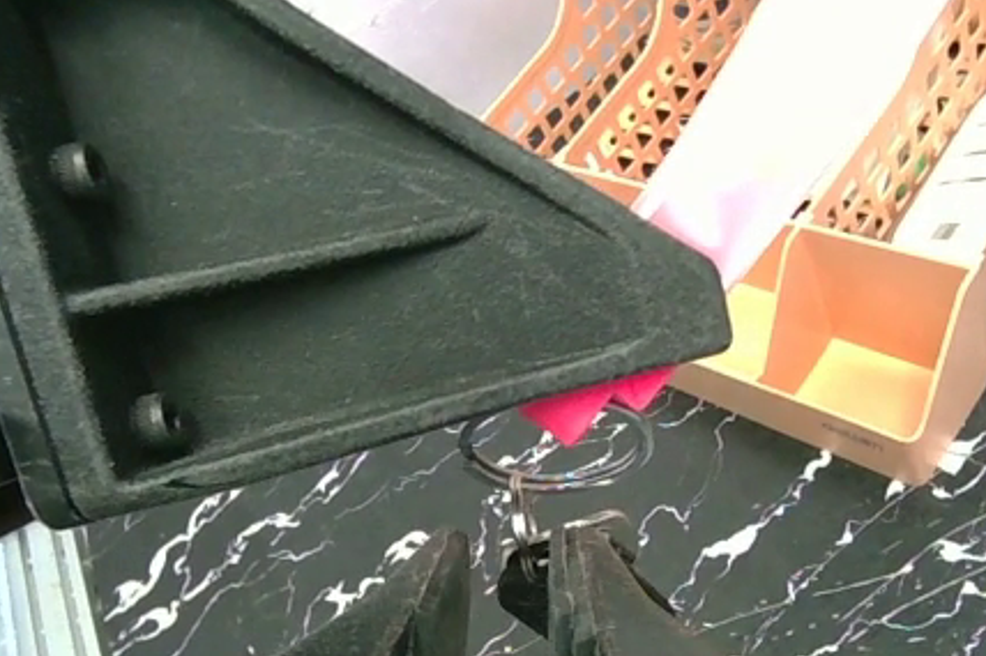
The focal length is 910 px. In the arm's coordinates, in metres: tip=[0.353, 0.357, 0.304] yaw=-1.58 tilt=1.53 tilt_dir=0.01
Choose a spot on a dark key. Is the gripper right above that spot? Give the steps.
Dark key: at (524, 576)
Going straight down, the gripper lands at: (507, 540)
Offset right in the picture ~ 0.000 m
Offset up in the picture ~ -0.004 m
Picture right, in the arm's axes = (cos(yaw), sin(yaw)) = (cos(-1.58), sin(-1.58)) = (-0.009, -1.000)
Picture up, in the arm's axes = (-sin(yaw), cos(yaw)) = (1.000, -0.009)
Move = offset right * picture right + offset up * picture up = 0.000 * (-0.009, -1.000) + (-0.004) * (1.000, -0.009) = (-0.004, 0.000) m
Target = tip + move = (0.353, 0.357) + (-0.004, 0.000) = (0.349, 0.357) m
Length of the move = sqrt((-0.004)**2 + 0.000**2) = 0.004 m
Lined up (within 0.02 m)? 0.004 < 0.02, so yes
